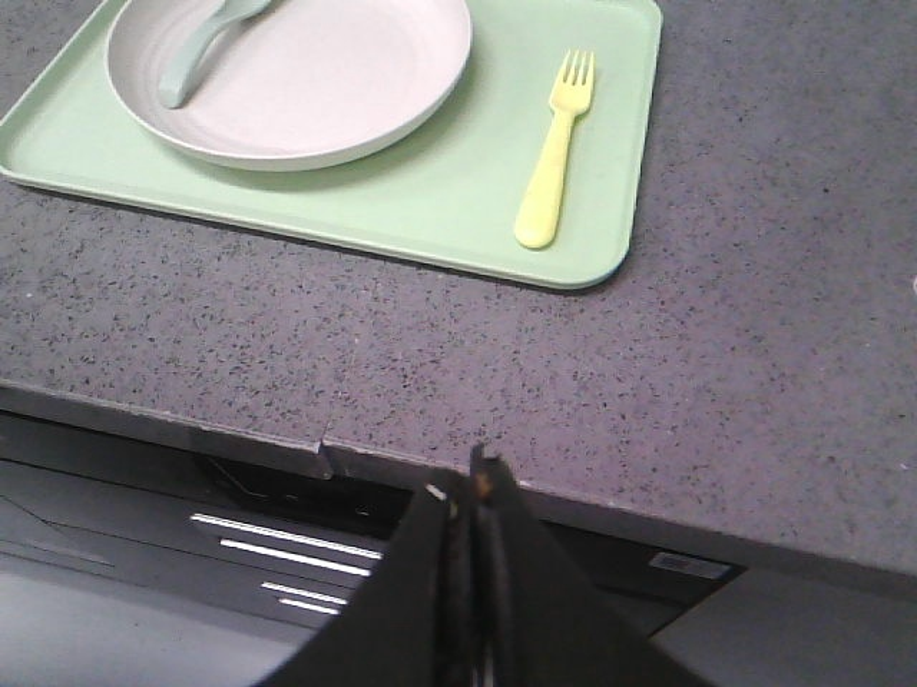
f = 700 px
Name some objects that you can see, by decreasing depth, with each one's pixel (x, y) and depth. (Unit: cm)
light pink plate: [298, 85], 45.3 cm
yellow plastic fork: [570, 95], 44.8 cm
grayish green spoon: [176, 80], 43.6 cm
green tray: [447, 193], 40.7 cm

